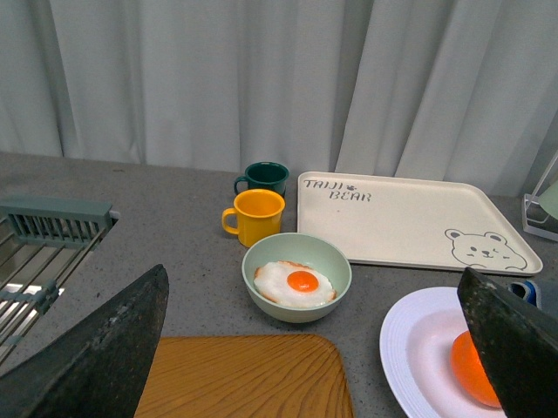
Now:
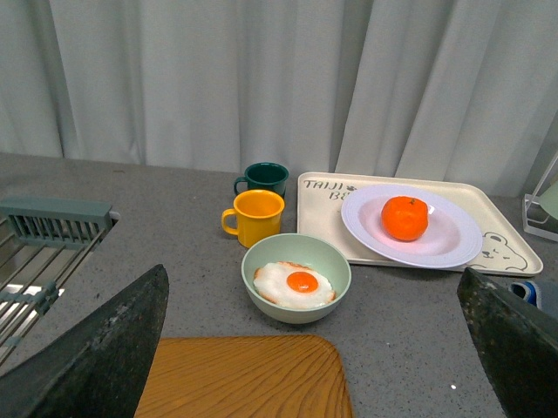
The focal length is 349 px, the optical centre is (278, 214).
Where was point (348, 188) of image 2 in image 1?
[348, 188]
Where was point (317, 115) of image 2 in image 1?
[317, 114]
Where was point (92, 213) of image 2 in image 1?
[92, 213]
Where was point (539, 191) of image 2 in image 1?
[538, 190]
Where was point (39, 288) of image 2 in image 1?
[39, 287]
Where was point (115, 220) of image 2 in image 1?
[115, 220]
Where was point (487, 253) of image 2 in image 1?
[487, 253]
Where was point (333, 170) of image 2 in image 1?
[333, 169]
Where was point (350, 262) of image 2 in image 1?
[350, 261]
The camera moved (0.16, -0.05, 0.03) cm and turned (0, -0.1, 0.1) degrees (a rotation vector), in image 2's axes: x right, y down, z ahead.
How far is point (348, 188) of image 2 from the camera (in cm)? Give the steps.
Match in image 1: (348, 188)
Lens distortion: small
With the camera's turn undone = (348, 188) rotated by (0, 0.1, -0.1) degrees = (349, 188)
Parallax in x = 349 - 348 = 1 px, too small to triangulate
Depth by eye ≈ 71.8 cm
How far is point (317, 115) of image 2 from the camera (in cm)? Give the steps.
Match in image 1: (317, 114)
Lens distortion: small
With the camera's turn undone = (317, 114) rotated by (0, 0.1, -0.1) degrees = (317, 114)
Parallax in y = 114 - 115 = -1 px, too small to triangulate
Depth by eye ≈ 66.7 cm
